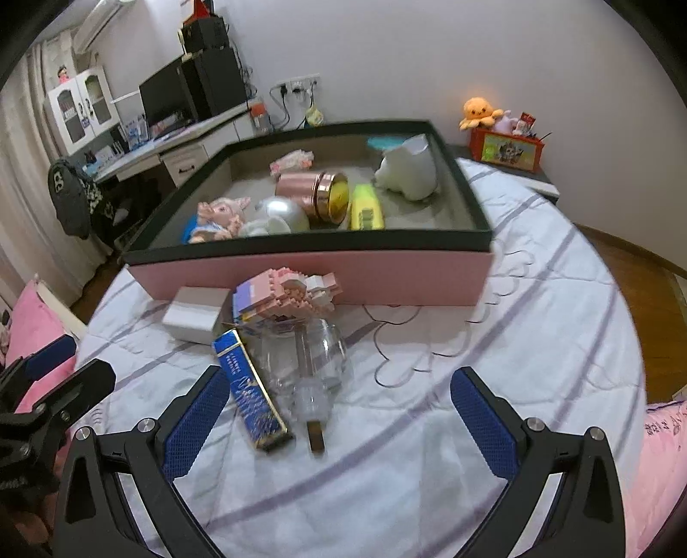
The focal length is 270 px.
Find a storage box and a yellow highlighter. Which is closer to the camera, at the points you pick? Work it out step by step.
Storage box: at (516, 152), depth: about 81.3 cm
Yellow highlighter: at (366, 212), depth: about 20.4 cm
Comparison: 20.4 < 81.3
Closer to the camera: yellow highlighter
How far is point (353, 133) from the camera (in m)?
0.285
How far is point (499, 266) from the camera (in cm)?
17.2
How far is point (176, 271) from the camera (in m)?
0.171
